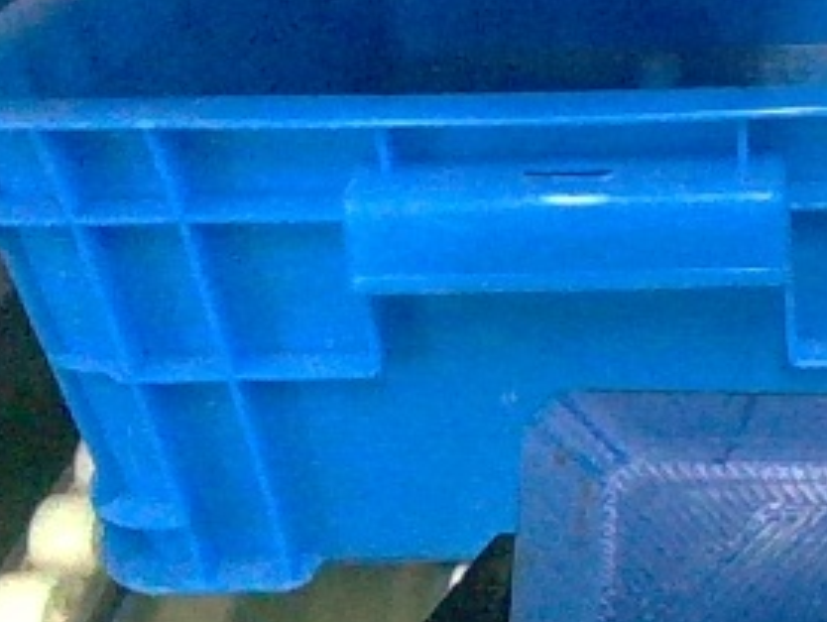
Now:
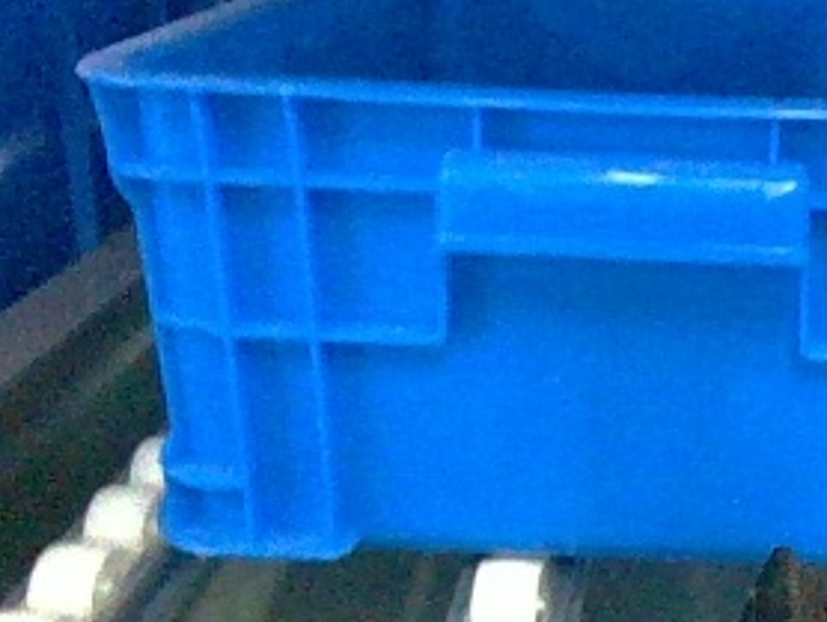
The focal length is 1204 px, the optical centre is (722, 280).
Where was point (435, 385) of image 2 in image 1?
[379, 413]
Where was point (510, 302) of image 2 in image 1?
[450, 326]
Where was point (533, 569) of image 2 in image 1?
hidden
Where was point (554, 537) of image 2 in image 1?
hidden
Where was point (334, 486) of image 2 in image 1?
[283, 518]
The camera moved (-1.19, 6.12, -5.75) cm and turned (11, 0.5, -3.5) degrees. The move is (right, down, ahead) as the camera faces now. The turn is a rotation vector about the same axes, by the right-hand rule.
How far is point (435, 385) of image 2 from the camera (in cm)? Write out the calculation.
In image 1: (379, 413)
Lens distortion: small
Corrected for the turn = (379, 413) rotated by (-11, -0.5, 3.5) degrees = (339, 633)
Disparity in y = 633 - 385 = 248 px
Pixels from centre = 633 - 280 = 353 px
Depth = (focal length * move down - pixels from centre * move ahead) / disparity = (1204 * 6.12 - 353 * (-5.75)) / 248 = (7368.48 - (-2029.75)) / 248 = 9398.23 / 248 = 37.9 cm
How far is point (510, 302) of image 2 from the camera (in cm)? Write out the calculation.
In image 1: (450, 326)
Lens distortion: small
Corrected for the turn = (450, 326) rotated by (-11, -0.5, 3.5) degrees = (422, 545)
Disparity in y = 545 - 302 = 243 px
Pixels from centre = 545 - 280 = 265 px
Depth = (focal length * move down - pixels from centre * move ahead) / disparity = (1204 * 6.12 - 265 * (-5.75)) / 243 = (7368.48 - (-1523.75)) / 243 = 8892.23 / 243 = 36.6 cm
